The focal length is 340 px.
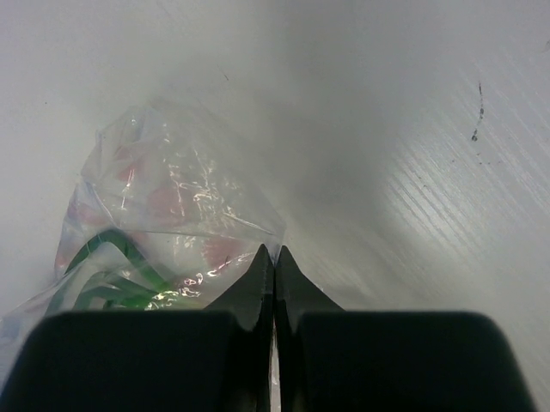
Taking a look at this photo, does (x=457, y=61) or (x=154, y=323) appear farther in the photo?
(x=457, y=61)

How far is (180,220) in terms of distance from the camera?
0.177 metres

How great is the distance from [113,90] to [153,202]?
0.062 m

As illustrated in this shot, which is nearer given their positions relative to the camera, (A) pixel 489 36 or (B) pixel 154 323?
(B) pixel 154 323

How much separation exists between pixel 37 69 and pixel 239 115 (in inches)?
4.84

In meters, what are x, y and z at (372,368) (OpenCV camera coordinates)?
(0.008, 0.014, 0.027)

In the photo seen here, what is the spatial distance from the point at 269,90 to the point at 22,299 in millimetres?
234

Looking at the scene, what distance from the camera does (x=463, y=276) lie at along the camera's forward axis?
0.153m

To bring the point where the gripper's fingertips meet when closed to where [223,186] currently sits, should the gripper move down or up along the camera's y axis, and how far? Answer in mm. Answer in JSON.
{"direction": "up", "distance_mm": 30}

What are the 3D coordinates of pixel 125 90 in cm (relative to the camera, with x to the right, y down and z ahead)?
(-7.7, -6.0, 17.0)

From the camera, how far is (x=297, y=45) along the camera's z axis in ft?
0.471

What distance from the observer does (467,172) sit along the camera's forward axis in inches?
5.54

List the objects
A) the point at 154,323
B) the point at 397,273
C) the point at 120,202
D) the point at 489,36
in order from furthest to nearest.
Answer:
the point at 120,202 → the point at 397,273 → the point at 489,36 → the point at 154,323

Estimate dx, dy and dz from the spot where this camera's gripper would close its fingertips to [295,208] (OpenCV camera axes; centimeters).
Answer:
(1.3, -1.8, 1.4)

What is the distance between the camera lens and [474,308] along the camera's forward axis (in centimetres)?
15.6

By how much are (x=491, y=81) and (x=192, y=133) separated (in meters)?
0.134

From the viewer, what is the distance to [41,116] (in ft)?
0.623

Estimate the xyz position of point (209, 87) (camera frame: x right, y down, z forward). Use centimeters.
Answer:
(-3.1, -5.7, 15.8)

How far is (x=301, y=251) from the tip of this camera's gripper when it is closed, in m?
0.026

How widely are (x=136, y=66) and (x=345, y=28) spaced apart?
0.104m

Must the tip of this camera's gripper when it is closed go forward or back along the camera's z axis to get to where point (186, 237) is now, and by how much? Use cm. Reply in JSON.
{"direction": "forward", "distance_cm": 2.9}

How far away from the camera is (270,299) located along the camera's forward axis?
0.280 feet

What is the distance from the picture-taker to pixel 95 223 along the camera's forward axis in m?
0.194

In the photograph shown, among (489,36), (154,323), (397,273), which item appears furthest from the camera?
(397,273)

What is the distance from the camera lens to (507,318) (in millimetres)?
154

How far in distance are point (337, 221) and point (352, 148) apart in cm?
3.6
